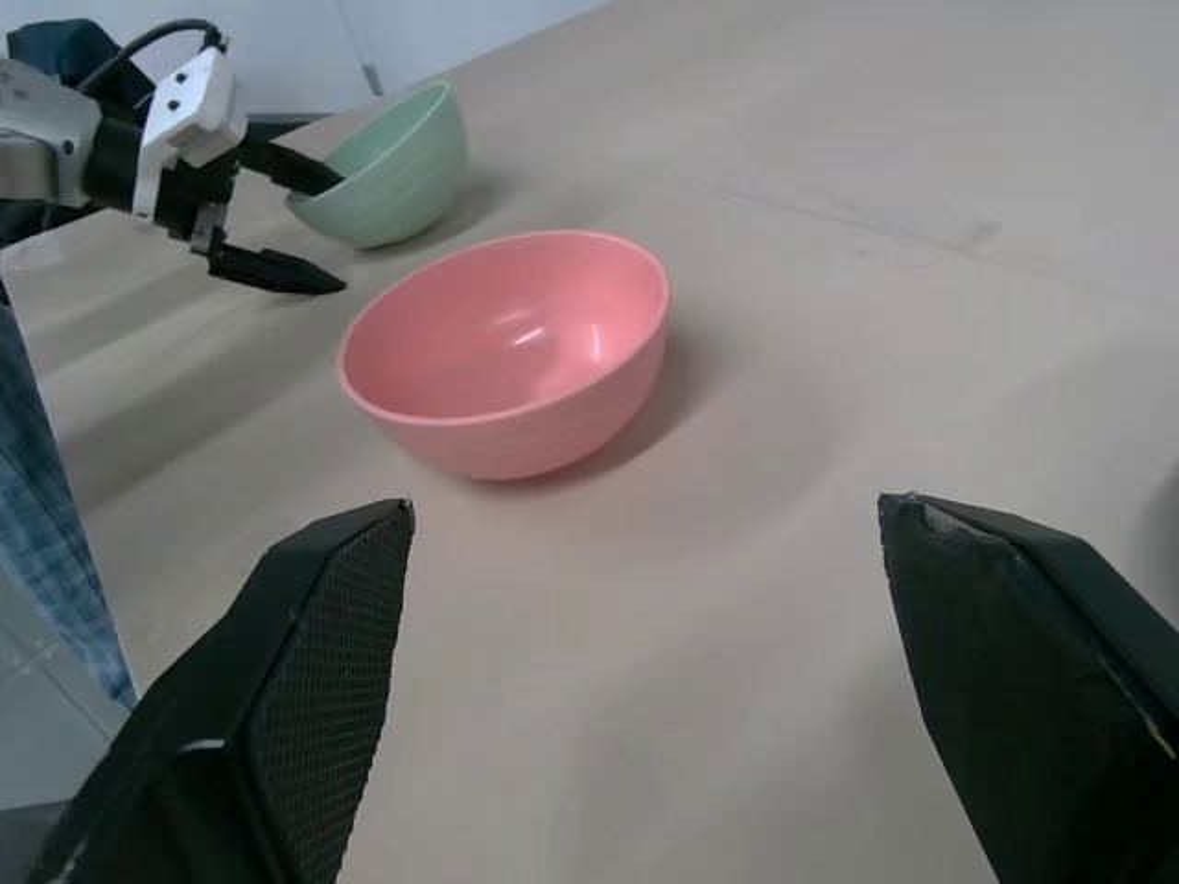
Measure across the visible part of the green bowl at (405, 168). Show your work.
Physical span: about 10.9 cm
Endpoints: (324, 234), (462, 123)
Span in the image = sqrt((462 - 324)^2 + (234 - 123)^2) = 177 px
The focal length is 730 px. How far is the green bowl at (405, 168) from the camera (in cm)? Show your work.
Depth = focal length * physical span / span in the image = 730 * 10.9 / 177 = 45.0 cm
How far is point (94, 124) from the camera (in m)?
0.36
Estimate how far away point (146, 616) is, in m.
0.27
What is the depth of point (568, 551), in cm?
25.0
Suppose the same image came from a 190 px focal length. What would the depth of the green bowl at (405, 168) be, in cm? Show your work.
Depth = focal length * physical span / span in the image = 190 * 10.9 / 177 = 11.7 cm
